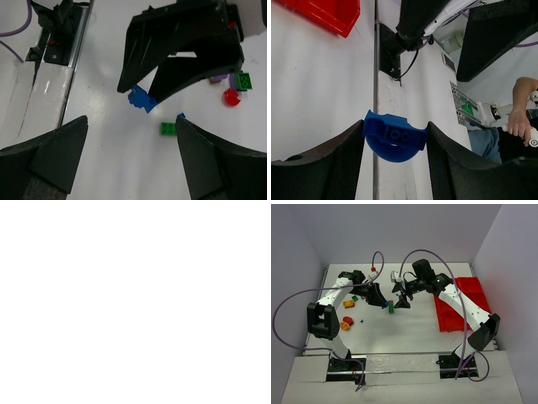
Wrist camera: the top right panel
What's the extra depth of point (505,10) beyond the blue lego located at (394,139)?
=> 2.4 centimeters behind.
depth of point (473,19)
=> Estimated at 17.4 centimeters.
So how far away from us is point (353,98) in this picture?
=> About 42.7 centimeters from the camera.
